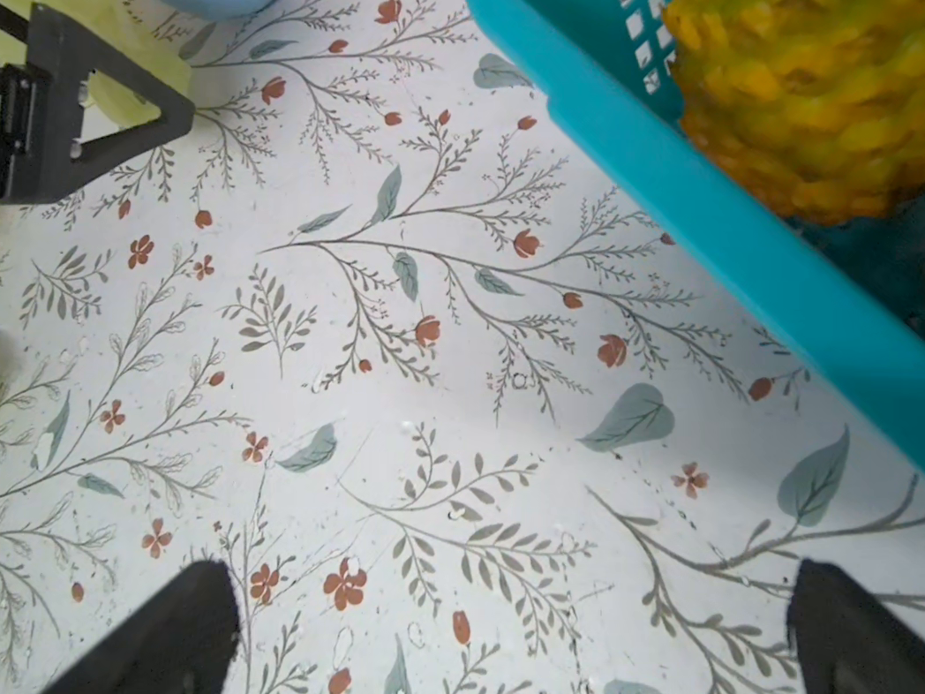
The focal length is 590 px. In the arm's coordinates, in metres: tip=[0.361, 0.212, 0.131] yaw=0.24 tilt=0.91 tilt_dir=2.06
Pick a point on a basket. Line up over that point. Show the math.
Basket: pixel (775, 286)
Where the gripper would land: (626, 569)
Offset right in the picture ~ 0.047 m
Offset up in the picture ~ 0.050 m
Picture right, in the arm's axes = (cos(yaw), sin(yaw)) = (cos(0.24), sin(0.24)) = (0.971, 0.238)
Picture up, in the arm's axes = (-sin(yaw), cos(yaw)) = (-0.238, 0.971)
Move = offset right * picture right + offset up * picture up = 0.047 * (0.971, 0.238) + 0.050 * (-0.238, 0.971) = (0.034, 0.060) m
New position = tip + move = (0.361, 0.212) + (0.034, 0.060) = (0.395, 0.272) m
Distance to move = sqrt(0.034**2 + 0.060**2) = 0.069 m
Lined up already (within 0.02 m)? 0.069 >= 0.02, so no
